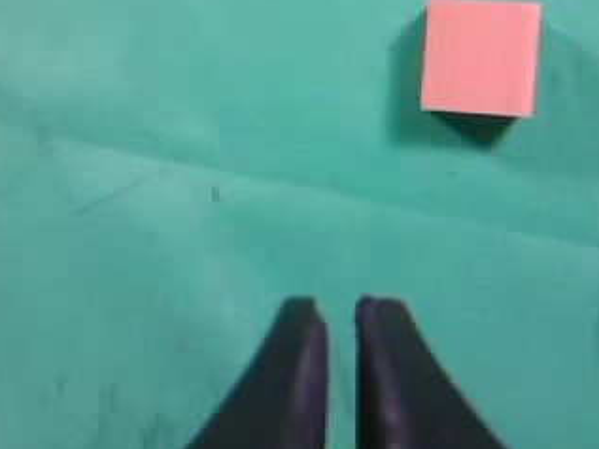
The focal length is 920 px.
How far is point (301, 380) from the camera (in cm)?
9.3
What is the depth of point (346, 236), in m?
0.294
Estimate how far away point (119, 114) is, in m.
0.299
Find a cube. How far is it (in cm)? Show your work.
Position in the image: (480, 42)
Edge pixels: (477, 114), (485, 1)
Span in the image = √((485 - 477)² + (114 - 1)²) = 113 px
Actual span ≈ 3.2 cm
Depth = focal length × actual span / span in the image = 920 × 3.2 / 113 = 26.1 cm
